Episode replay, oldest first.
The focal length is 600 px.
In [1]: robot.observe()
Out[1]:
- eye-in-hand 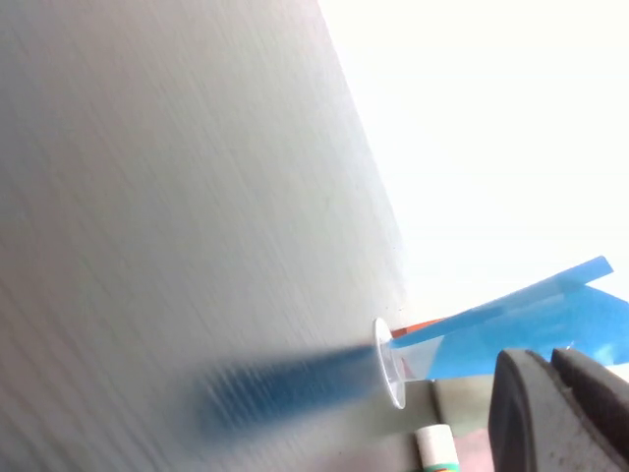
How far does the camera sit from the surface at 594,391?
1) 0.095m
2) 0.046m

1)

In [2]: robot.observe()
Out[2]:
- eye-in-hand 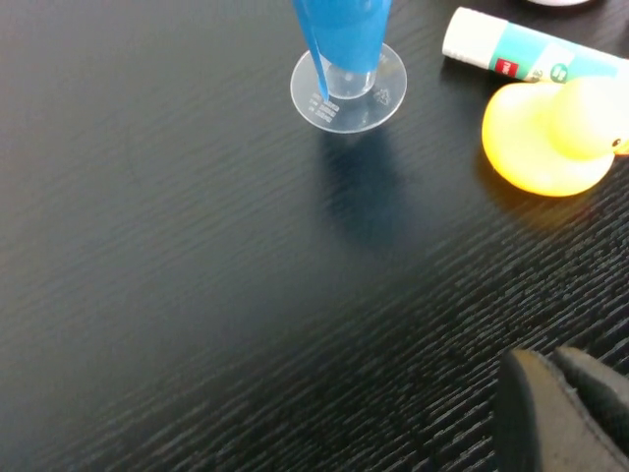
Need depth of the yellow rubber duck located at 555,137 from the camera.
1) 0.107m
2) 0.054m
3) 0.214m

3)

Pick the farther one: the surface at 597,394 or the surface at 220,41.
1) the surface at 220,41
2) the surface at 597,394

1)

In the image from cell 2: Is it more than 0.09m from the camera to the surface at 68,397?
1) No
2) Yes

2)

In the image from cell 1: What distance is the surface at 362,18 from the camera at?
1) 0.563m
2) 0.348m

1)

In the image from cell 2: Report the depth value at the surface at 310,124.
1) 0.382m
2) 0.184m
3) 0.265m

3)

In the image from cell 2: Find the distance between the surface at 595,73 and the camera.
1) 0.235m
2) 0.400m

1)

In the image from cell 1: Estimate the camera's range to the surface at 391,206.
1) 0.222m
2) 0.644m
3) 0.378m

2)

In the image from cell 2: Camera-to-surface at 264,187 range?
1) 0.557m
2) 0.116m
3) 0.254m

3)

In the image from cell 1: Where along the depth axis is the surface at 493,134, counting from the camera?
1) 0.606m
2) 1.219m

1)

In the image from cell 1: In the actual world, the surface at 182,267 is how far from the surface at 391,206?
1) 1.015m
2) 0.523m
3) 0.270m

2)

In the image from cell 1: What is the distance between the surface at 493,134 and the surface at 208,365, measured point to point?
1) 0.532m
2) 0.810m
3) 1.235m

1)

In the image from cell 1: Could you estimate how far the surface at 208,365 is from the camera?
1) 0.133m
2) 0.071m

1)

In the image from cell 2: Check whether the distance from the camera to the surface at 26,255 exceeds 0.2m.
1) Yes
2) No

1)

